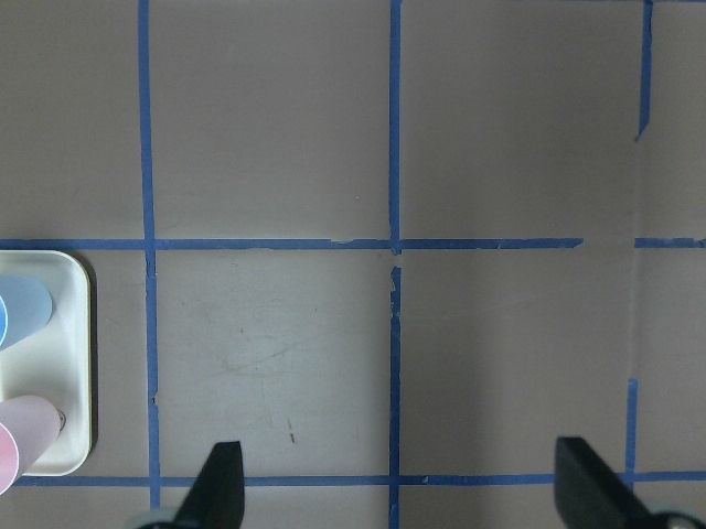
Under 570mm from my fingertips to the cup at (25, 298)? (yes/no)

Yes

